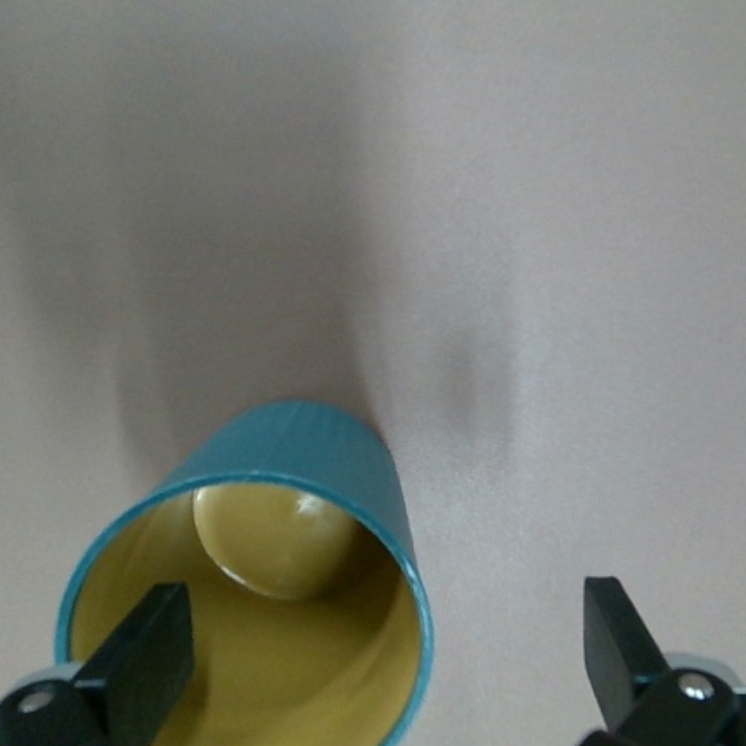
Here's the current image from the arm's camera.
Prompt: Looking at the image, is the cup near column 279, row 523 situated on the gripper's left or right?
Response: Hmm, left.

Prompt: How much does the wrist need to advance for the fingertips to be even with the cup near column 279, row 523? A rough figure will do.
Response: Still 7cm.

